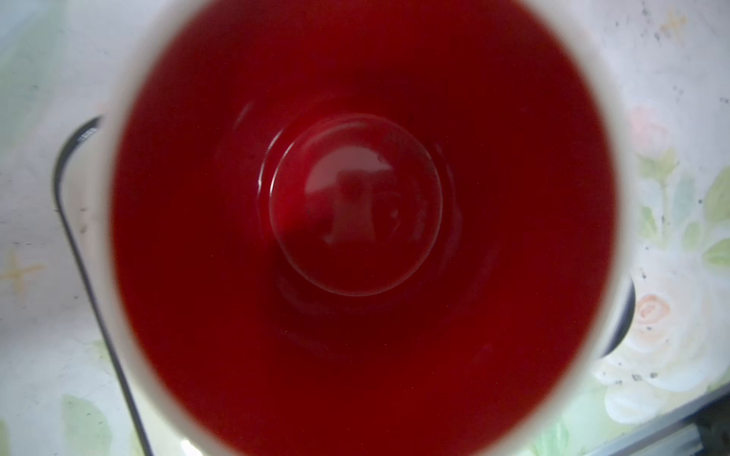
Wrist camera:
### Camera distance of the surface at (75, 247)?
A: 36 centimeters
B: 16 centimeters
B: 16 centimeters

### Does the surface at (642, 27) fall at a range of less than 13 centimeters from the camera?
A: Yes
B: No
B: No

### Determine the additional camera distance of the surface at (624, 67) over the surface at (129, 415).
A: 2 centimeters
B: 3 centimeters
B: 3 centimeters

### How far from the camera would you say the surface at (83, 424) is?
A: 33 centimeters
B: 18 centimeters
B: 18 centimeters

